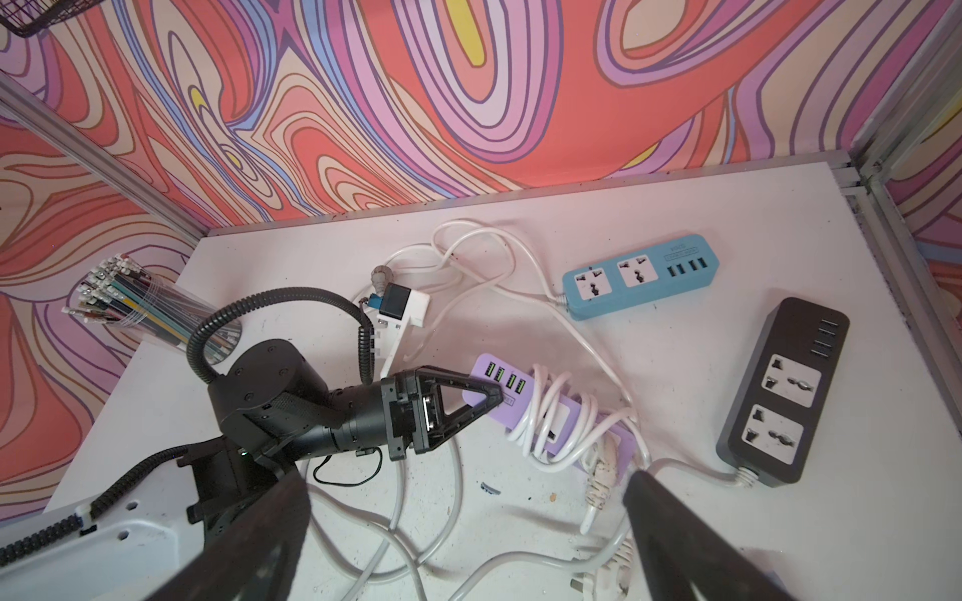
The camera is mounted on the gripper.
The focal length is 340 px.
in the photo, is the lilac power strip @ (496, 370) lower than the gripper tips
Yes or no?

No.

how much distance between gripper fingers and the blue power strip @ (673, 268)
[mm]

379

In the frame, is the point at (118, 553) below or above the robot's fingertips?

Below.

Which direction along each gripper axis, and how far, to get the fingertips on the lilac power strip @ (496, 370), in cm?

right by 2.9 / down by 11.9 / forward by 20.7

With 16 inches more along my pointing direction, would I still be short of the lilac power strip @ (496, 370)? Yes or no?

No.

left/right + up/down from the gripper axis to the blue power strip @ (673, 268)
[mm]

right by 233 / down by 51

